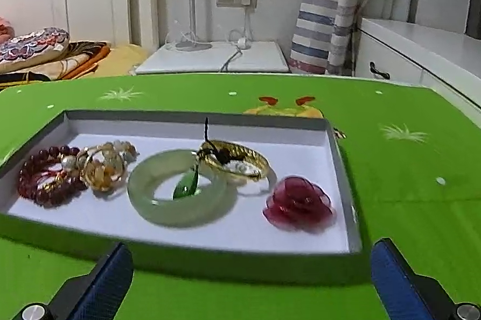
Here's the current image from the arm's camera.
Distance from the dark red flower located at column 299, row 204 to the grey shallow box located at column 197, row 260? Answer in centimeters.

8.2 centimeters

What distance separates the grey shallow box from the camera? Answer in centimeters.

18.5 centimeters

What's the minimum gripper opening that fits around the dark red flower? Answer in centimeters.

5.0 centimeters

